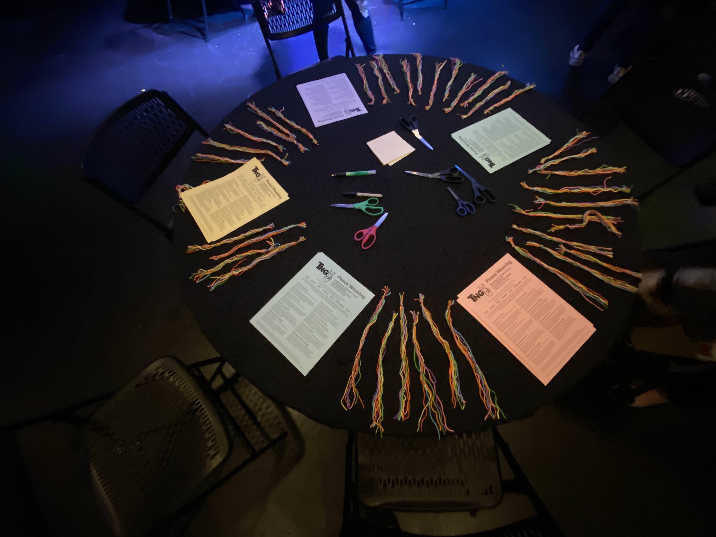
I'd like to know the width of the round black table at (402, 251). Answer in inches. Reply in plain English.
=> Something like 50.1 in.
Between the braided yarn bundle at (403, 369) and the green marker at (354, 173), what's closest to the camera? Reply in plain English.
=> That would be the braided yarn bundle.
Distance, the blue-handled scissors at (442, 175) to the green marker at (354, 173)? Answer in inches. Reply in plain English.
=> Roughly 10.4 in in a straight line.
